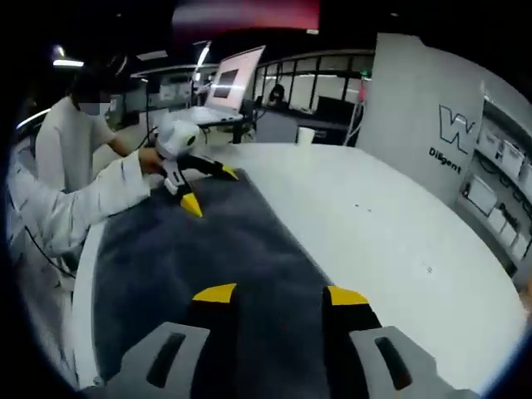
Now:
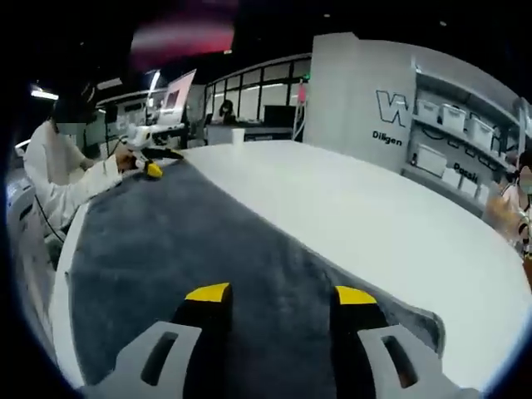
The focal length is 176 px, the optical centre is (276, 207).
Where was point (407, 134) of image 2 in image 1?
[468, 163]
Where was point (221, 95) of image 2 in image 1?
[272, 78]
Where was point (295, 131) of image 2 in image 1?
[351, 131]
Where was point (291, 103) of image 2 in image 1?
[347, 98]
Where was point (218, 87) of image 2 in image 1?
[269, 70]
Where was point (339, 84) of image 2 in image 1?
[402, 90]
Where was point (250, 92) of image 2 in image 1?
[303, 80]
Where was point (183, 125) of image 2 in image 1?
[241, 116]
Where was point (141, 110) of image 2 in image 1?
[187, 83]
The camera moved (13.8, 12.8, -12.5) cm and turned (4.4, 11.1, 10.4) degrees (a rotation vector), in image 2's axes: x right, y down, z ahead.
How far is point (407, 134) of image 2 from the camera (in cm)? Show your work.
In image 1: (468, 163)
Lens distortion: too large to triangulate
Depth by eye ≈ 133.0 cm
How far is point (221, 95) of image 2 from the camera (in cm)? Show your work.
In image 1: (272, 78)
Lens distortion: too large to triangulate
Depth by eye ≈ 521.3 cm
